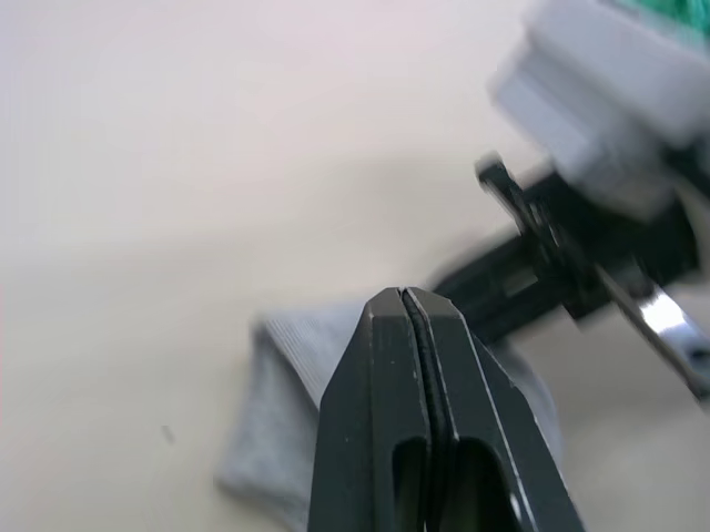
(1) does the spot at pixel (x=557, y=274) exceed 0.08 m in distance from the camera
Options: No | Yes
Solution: Yes
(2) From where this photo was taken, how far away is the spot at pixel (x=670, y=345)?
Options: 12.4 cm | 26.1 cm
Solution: 12.4 cm
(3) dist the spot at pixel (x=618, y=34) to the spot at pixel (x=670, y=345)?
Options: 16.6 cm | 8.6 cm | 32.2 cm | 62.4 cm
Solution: 8.6 cm
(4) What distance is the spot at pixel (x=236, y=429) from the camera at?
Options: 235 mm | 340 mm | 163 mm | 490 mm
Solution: 163 mm
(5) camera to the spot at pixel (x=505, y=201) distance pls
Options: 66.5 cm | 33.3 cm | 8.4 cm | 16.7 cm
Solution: 16.7 cm
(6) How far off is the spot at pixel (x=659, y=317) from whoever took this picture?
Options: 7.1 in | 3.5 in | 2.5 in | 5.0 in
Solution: 5.0 in
